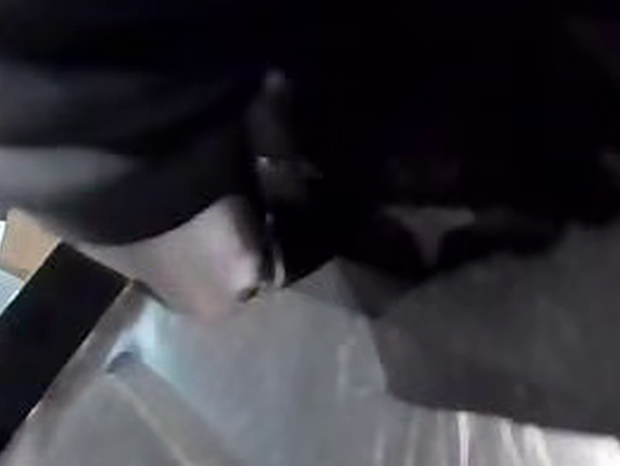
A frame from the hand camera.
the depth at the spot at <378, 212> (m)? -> Close to 0.091 m.
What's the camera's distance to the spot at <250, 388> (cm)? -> That's 12.3 cm.
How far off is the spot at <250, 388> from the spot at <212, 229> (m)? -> roughly 0.049 m
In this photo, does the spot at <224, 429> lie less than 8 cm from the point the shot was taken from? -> No
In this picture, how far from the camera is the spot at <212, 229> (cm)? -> The camera is 8.2 cm from the spot at <212, 229>.
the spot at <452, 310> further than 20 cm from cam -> No
